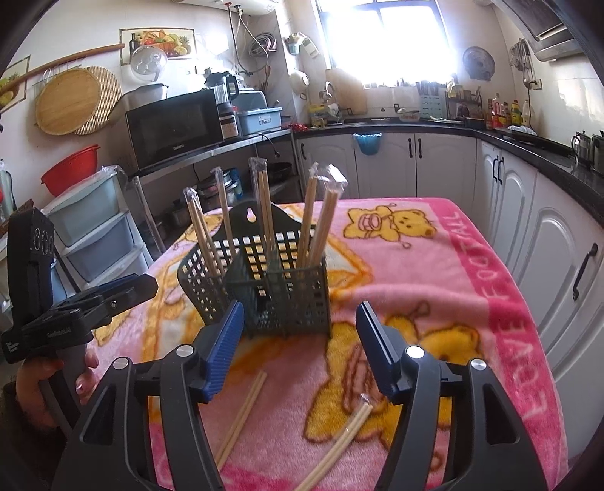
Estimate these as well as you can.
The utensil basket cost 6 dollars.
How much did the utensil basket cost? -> The utensil basket cost 6 dollars.
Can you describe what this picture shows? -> A kitchen with a table covered by a patterned pink blanket, where a dark slotted basket holds wrapped chopsticks and more chopsticks lie in front of it, between the jaws of a gripper.
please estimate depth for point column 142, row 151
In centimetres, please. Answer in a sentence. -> That's 68.3 cm.
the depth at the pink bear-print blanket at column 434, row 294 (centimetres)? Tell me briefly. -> 27.6 cm.
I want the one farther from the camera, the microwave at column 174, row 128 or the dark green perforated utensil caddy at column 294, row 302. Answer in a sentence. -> That would be the microwave.
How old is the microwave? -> Can't tell from the photo.
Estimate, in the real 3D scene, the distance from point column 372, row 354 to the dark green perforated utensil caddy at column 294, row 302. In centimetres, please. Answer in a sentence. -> It comes to 17.4 cm.
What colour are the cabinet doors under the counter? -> The cabinet doors are white.
